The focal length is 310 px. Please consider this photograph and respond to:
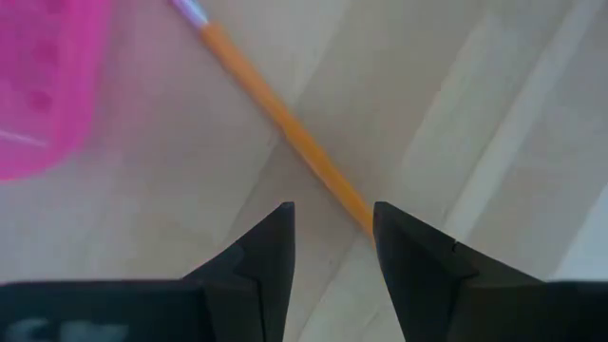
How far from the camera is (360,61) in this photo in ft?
0.398

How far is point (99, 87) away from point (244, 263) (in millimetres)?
92

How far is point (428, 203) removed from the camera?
0.131m

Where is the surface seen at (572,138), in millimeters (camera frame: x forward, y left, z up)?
(136, -120, 14)

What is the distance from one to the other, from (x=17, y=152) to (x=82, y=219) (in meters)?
0.031

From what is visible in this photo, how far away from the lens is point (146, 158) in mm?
116

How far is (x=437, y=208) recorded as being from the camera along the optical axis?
0.132m

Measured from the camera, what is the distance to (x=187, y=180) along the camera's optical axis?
119mm

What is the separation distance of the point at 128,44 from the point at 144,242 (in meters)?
0.075

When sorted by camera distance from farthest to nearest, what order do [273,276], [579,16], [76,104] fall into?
[579,16], [76,104], [273,276]

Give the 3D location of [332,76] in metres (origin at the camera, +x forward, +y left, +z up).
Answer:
(0.121, -0.011, 0.037)

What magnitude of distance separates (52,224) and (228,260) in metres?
0.092

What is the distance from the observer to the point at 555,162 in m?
0.136

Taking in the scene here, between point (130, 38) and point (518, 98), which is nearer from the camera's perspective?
point (130, 38)

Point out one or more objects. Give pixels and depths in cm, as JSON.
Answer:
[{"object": "orange pencil", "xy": [285, 120], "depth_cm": 12.0}]

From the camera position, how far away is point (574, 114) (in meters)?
0.135

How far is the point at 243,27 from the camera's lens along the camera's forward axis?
115mm

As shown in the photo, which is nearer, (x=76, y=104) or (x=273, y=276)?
(x=273, y=276)
